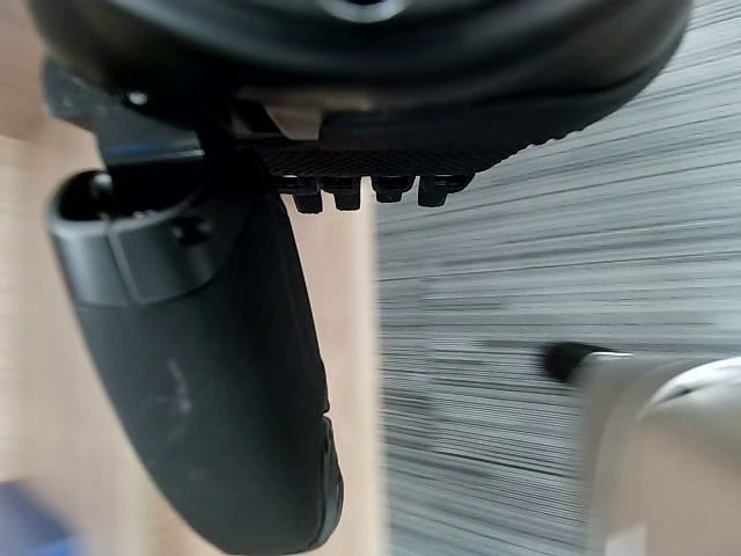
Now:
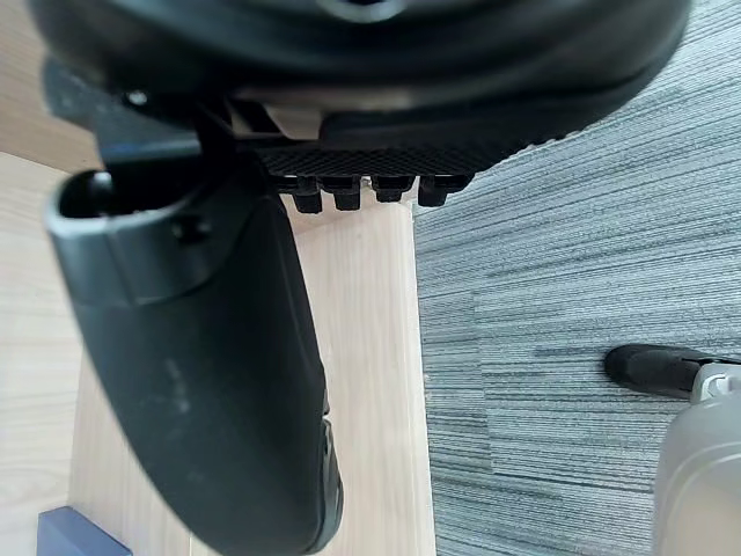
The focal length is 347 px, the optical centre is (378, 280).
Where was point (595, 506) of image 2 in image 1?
[525, 487]
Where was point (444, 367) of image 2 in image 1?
[393, 350]
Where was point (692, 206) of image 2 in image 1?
[634, 212]
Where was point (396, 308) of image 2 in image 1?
[350, 294]
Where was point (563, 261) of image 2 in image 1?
[509, 256]
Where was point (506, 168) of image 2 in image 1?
hidden
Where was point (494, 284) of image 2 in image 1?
[444, 273]
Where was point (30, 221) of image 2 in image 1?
out of view
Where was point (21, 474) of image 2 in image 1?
out of view
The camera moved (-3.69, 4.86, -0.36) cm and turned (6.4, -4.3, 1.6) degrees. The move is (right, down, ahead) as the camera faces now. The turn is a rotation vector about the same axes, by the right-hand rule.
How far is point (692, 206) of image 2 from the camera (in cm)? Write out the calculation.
In image 1: (634, 212)
Lens distortion: small
Without the rotation = (634, 212) rotated by (-6.4, 4.3, -1.6) degrees = (670, 241)
Parallax in y = 241 - 206 = 35 px
Pixels from centre = 241 - 280 = -39 px
Depth = (focal length × move down - pixels from centre × move ahead) / parallax = (347 × 4.86 - (-39) × (-0.36)) / 35 = (1686.42 - 14.04) / 35 = 1672.38 / 35 = 47.8 cm
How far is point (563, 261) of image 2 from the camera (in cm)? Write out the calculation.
In image 1: (509, 256)
Lens distortion: small
Without the rotation = (509, 256) rotated by (-6.4, 4.3, -1.6) degrees = (539, 291)
Parallax in y = 291 - 261 = 30 px
Pixels from centre = 291 - 280 = 11 px
Depth = (focal length × move down - pixels from centre × move ahead) / parallax = (347 × 4.86 - 11 × (-0.36)) / 30 = (1686.42 - (-3.96)) / 30 = 1690.38 / 30 = 56.3 cm
